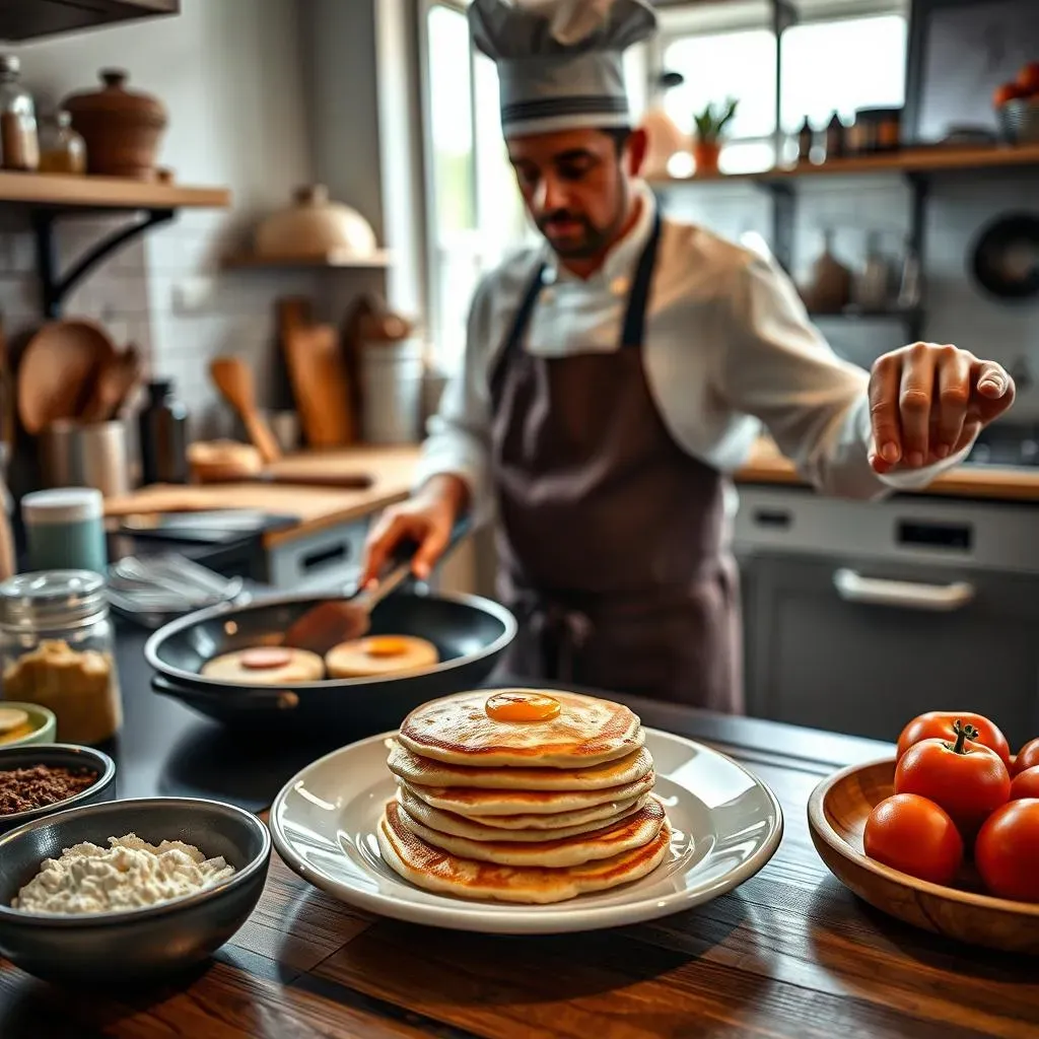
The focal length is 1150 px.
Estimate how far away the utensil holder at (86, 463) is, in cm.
267.6
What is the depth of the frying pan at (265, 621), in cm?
119.4
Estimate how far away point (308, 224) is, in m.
3.305
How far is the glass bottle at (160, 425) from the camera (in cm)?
291.2
